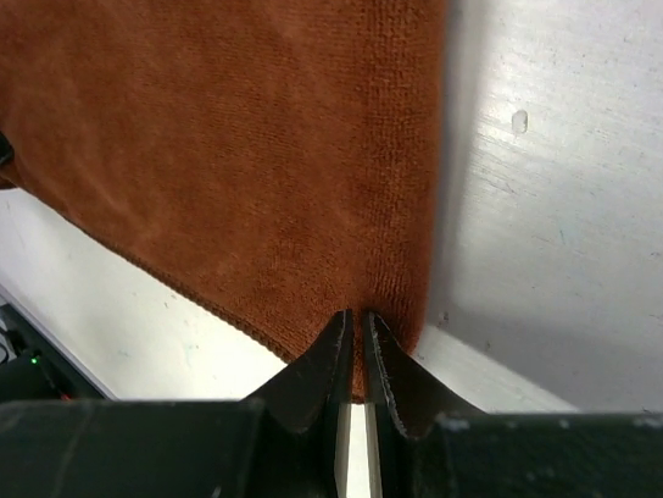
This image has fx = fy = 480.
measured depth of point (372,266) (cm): 14.2
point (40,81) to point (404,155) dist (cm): 20.7
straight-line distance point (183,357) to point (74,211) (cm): 10.5
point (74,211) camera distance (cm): 26.8
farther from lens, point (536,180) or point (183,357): point (183,357)
